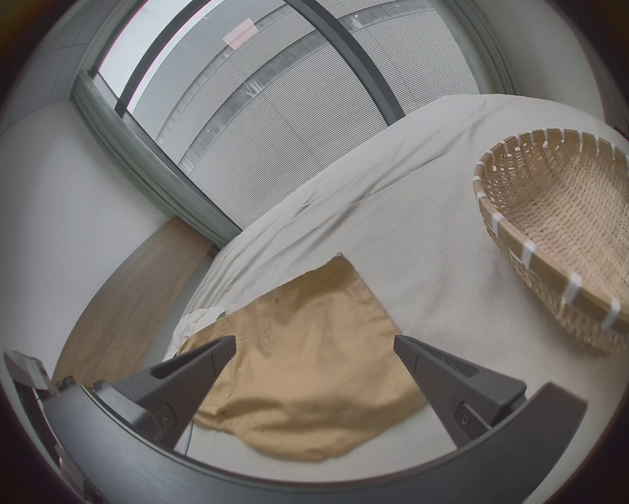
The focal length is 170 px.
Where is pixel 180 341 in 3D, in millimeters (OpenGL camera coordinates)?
(-442, -292, -430)

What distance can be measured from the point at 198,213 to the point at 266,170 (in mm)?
592

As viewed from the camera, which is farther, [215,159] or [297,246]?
[215,159]

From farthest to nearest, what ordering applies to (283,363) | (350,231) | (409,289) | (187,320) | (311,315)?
(187,320) → (350,231) → (311,315) → (283,363) → (409,289)

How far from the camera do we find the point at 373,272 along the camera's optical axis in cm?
22.8

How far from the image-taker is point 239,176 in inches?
42.96

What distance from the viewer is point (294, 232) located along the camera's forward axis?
50.8 centimetres

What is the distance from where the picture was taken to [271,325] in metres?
0.270

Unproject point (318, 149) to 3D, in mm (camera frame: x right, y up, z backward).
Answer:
(29, 663, -994)

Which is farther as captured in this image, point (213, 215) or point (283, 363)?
point (213, 215)

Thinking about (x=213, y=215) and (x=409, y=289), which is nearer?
(x=409, y=289)

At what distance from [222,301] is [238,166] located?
0.953m

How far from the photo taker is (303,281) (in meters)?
0.270

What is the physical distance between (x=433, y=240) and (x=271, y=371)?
0.911ft

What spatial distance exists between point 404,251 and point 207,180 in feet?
4.549

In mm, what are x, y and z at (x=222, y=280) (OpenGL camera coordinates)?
(-391, -121, -671)

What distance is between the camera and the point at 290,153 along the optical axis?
1012 mm

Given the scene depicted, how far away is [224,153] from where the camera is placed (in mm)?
994

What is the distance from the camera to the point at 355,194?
41.6 centimetres

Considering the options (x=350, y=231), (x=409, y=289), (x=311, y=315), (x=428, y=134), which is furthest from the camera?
(x=428, y=134)

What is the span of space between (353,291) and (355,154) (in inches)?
29.39

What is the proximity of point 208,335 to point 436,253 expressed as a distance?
43.5 cm
